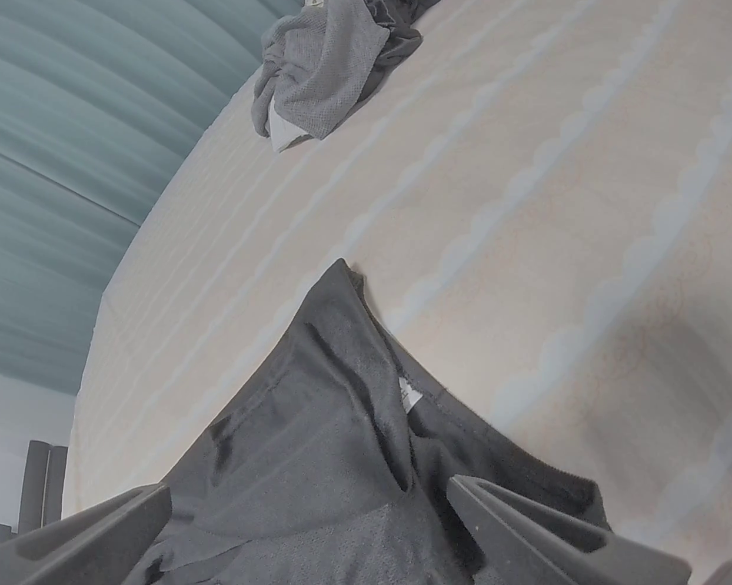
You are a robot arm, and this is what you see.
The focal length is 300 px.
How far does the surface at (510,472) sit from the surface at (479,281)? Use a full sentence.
The straight-line distance between the surface at (479,281) and the surface at (510,472) is 93 mm.
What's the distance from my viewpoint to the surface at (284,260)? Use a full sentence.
Along the camera's viewing axis, the surface at (284,260) is 267 mm out.
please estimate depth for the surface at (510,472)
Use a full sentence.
Looking through the camera, the surface at (510,472) is about 106 mm away.
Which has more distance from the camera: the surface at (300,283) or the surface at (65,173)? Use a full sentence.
Between the surface at (65,173) and the surface at (300,283), the one lying at greater depth is the surface at (65,173).
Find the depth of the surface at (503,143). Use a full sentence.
From the lens, the surface at (503,143) is about 189 mm away.
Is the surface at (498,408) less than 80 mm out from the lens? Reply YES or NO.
NO
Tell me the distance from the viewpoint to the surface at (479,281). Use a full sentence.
Measured from the camera, the surface at (479,281) is 161 mm away.
